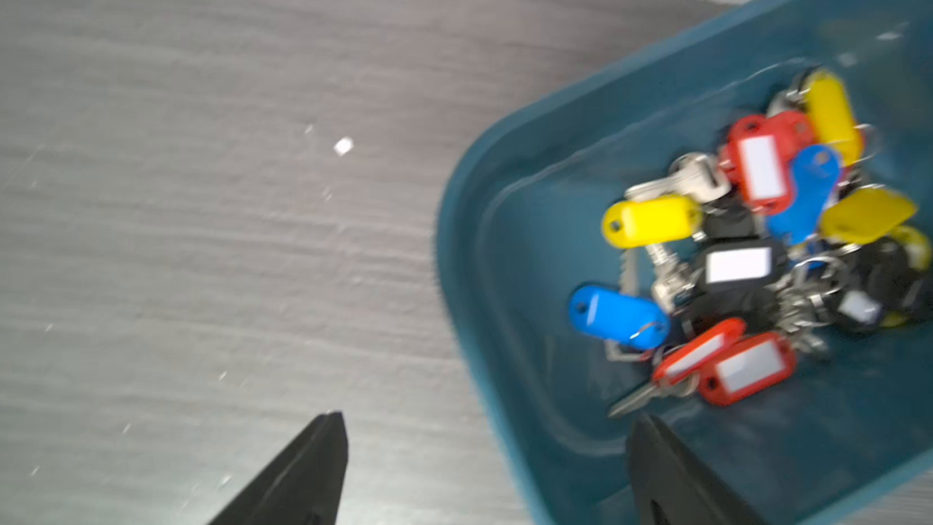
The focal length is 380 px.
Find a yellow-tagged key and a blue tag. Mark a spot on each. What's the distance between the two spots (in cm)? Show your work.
Yellow-tagged key: pixel (666, 218), depth ≈ 19.8 cm
Blue tag: pixel (610, 315), depth ≈ 19.4 cm
Difference in the image plane ≈ 5.5 cm
Depth difference = 19.8 − 19.4 = 0.4 cm
Total distance = √(difference in the image plane² + depth difference²) = √(5.5² + 0.4²) = 5.5 cm
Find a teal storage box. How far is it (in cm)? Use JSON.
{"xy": [910, 18], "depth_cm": 17.8}
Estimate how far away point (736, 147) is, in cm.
19.7
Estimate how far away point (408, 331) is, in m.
0.198
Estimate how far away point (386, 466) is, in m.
0.191
